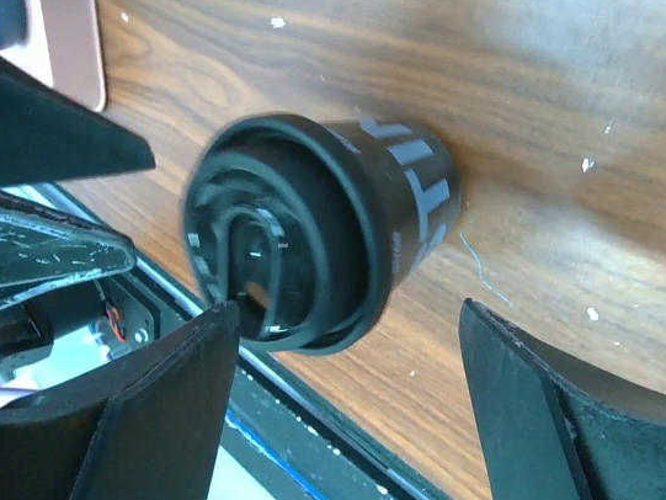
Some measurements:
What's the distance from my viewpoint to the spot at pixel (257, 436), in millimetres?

418

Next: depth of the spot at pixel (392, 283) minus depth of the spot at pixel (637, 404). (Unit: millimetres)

92

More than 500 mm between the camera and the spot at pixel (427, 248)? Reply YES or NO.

NO

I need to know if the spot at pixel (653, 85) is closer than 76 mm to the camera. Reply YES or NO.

NO

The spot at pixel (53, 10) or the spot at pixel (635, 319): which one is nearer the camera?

spot at pixel (635, 319)

